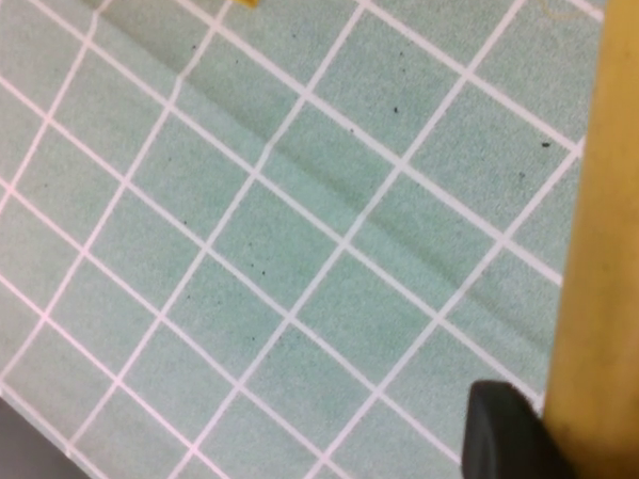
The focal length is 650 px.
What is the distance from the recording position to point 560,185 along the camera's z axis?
237mm

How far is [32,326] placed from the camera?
0.314 meters

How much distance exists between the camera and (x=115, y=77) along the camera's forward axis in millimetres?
286

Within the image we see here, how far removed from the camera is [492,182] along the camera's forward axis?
0.799ft

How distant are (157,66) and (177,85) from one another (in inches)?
0.49

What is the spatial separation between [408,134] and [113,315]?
15.8cm

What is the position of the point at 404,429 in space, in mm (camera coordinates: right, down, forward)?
(35, 78, 263)

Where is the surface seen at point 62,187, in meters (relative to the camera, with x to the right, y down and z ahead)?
(-0.119, -0.024, 0.301)

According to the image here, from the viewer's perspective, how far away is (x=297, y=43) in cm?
26.1

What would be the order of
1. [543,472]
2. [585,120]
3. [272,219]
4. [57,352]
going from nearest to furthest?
[543,472]
[585,120]
[272,219]
[57,352]

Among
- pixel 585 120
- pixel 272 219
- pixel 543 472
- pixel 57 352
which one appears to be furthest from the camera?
pixel 57 352

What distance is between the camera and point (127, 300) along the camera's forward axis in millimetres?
297

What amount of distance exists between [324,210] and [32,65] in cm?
15.3

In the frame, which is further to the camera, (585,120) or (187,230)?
(187,230)

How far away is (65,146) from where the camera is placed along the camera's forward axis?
298 millimetres

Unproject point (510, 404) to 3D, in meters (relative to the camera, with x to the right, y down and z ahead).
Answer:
(0.030, 0.026, 0.104)

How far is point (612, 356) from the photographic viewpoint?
95 millimetres

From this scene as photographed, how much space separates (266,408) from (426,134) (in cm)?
13.4

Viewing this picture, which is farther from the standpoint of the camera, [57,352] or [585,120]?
[57,352]

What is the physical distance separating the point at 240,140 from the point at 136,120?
5.1 cm

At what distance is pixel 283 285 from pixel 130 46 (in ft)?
0.401

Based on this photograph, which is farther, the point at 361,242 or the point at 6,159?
the point at 6,159

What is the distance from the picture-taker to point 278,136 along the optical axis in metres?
0.266
